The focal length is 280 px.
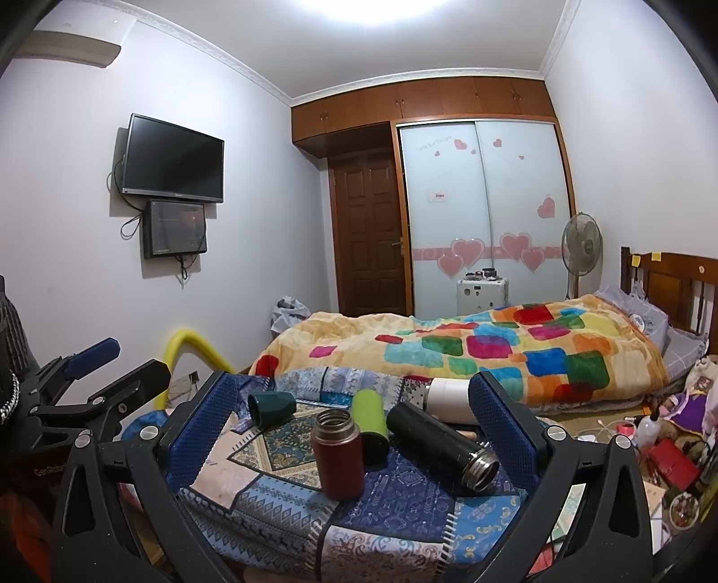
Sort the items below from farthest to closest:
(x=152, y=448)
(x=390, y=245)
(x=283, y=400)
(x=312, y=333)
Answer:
(x=390, y=245) → (x=312, y=333) → (x=283, y=400) → (x=152, y=448)

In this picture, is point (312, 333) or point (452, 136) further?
point (452, 136)

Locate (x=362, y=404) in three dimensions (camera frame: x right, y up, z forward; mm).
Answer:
(20, -190, 467)

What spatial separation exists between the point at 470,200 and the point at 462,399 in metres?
2.037

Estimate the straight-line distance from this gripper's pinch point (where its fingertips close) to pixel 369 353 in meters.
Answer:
0.723

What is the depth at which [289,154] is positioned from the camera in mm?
2397

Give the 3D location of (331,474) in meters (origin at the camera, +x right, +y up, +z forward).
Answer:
(-0.024, -0.216, 0.288)

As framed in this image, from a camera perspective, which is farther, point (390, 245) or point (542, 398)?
point (390, 245)

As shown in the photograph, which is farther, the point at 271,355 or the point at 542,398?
the point at 271,355

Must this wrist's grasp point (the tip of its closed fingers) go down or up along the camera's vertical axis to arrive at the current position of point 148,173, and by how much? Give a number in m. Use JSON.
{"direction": "up", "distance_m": 0.644}

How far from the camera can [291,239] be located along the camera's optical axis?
2460mm

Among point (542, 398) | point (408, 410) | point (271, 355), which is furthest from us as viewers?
point (271, 355)

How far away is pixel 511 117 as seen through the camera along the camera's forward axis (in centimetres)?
171.3

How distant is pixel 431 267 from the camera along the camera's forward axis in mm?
2256

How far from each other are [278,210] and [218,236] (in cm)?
77.6

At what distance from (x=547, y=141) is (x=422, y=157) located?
1.178 m

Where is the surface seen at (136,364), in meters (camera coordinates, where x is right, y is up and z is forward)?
(-1.043, -0.326, 1.024)

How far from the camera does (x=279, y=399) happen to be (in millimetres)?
515

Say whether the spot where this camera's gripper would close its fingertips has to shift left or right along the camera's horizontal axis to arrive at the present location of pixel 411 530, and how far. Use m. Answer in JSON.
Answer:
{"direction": "right", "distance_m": 0.069}

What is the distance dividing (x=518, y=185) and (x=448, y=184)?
1.990 ft

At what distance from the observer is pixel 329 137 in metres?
2.408

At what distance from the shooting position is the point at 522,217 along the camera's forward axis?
1.886 metres

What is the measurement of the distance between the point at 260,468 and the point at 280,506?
0.321ft

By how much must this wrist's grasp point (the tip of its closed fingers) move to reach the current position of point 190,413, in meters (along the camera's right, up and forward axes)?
(-0.060, -0.006, -0.046)

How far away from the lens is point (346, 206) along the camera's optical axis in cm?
302.9

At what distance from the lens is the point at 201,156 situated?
131.4 centimetres

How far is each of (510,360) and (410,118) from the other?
7.106 ft
